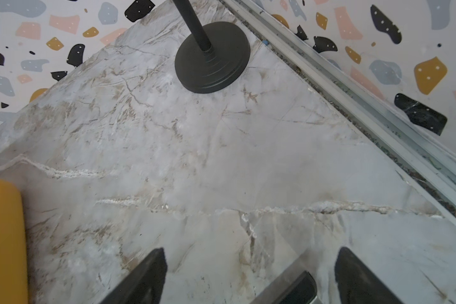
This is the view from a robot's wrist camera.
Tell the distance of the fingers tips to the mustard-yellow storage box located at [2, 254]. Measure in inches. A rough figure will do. 12 inches
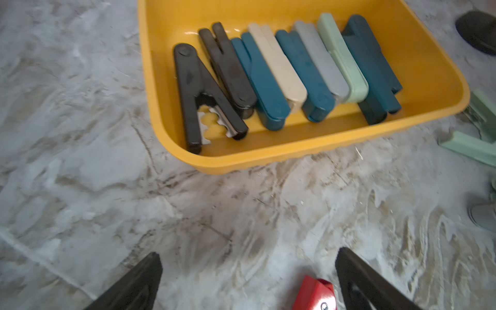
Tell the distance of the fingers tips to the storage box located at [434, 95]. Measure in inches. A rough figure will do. 12 inches
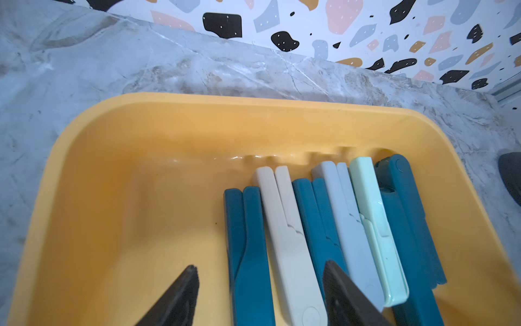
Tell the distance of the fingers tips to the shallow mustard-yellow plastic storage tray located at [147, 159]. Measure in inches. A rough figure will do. 5 inches
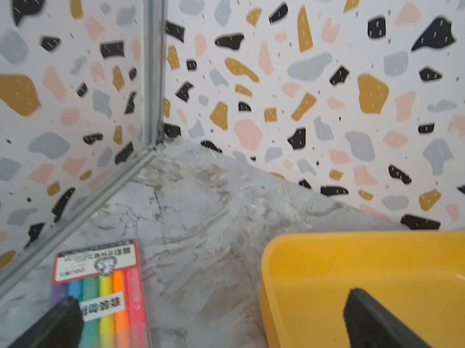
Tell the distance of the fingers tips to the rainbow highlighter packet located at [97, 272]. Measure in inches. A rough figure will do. 10 inches
